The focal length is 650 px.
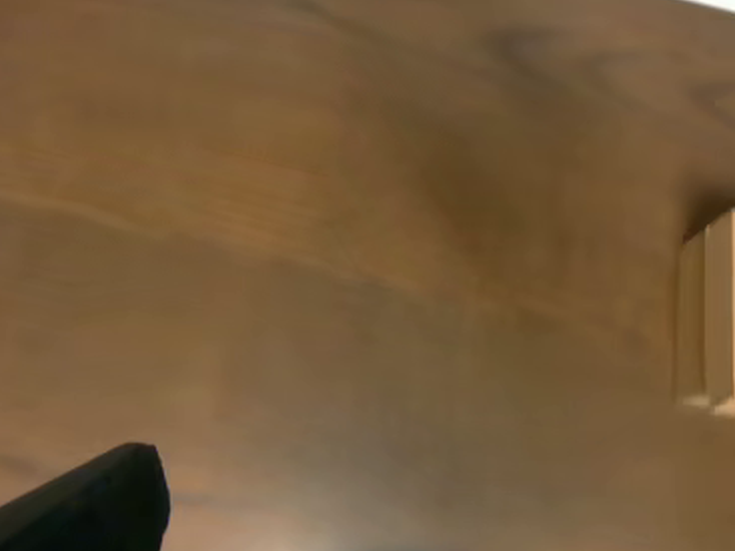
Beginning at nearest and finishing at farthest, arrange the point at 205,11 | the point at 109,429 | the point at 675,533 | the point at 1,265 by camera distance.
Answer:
the point at 675,533 < the point at 109,429 < the point at 1,265 < the point at 205,11

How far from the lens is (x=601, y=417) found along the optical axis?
1.665ft

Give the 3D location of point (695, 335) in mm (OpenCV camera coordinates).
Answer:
(256, 47, 477)

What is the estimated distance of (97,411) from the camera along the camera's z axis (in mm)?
534

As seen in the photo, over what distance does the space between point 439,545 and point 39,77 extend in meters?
0.525

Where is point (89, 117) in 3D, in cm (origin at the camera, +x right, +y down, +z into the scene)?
(-23.9, -13.9, 60.1)

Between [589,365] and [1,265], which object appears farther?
[1,265]

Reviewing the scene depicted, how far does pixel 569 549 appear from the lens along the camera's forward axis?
0.485m

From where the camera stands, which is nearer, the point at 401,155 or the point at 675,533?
the point at 675,533

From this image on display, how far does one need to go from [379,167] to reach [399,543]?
30.7 cm

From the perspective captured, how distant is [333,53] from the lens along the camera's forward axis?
0.607 m

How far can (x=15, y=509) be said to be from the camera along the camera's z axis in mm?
79

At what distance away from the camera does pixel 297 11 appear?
0.620 metres

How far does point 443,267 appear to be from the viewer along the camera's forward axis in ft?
1.795

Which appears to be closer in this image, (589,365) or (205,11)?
(589,365)

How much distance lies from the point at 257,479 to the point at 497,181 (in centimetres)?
31.2

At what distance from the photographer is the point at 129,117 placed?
23.57 inches

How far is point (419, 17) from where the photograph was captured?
2.008 ft

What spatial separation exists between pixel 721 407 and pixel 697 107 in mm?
292

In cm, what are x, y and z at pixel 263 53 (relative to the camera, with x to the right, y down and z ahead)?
(-9.3, -20.5, 61.0)

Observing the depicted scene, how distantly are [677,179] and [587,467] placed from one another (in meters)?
0.269

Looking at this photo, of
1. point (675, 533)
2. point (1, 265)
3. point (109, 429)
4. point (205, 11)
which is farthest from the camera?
point (205, 11)

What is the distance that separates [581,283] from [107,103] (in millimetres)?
444
